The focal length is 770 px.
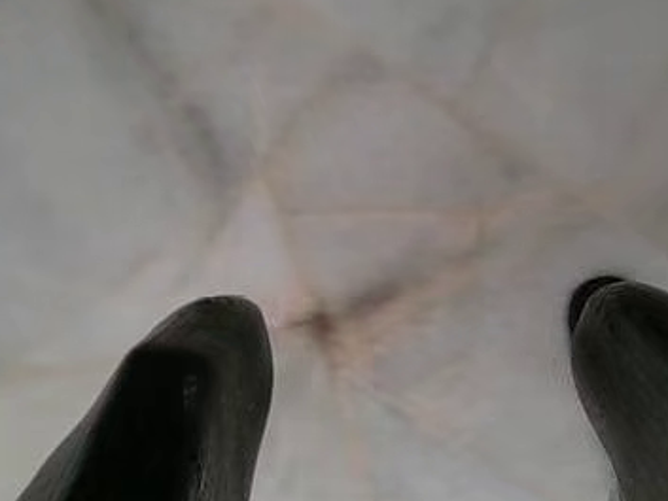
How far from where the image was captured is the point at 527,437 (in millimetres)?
636

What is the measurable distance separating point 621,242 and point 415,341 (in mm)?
192

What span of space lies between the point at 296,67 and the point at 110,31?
20.5cm

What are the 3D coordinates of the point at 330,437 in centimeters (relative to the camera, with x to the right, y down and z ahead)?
(-0.3, 16.2, 66.3)

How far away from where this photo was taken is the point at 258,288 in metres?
0.680

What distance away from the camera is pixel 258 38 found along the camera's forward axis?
707 mm

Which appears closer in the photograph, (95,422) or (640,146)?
(95,422)

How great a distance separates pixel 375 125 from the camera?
672mm

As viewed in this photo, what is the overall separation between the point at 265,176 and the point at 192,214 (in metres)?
0.076

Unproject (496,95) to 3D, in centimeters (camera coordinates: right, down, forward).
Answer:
(14.0, -13.3, 65.5)

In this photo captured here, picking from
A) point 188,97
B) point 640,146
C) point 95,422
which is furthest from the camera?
point 188,97

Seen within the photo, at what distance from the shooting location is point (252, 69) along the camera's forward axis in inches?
27.65

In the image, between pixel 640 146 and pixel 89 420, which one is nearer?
pixel 89 420

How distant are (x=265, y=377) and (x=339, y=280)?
0.564 metres

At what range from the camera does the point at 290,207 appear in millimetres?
680

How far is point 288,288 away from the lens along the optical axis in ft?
2.218

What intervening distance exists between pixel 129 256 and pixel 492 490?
0.385 meters

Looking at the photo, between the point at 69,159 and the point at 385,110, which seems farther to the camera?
the point at 69,159

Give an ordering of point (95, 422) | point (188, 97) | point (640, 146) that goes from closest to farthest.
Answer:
point (95, 422), point (640, 146), point (188, 97)

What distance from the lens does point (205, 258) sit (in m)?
0.692

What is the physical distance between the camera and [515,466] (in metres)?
0.637

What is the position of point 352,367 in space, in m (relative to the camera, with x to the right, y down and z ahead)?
(0.017, 0.101, 0.664)

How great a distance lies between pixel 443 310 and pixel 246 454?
22.60 inches
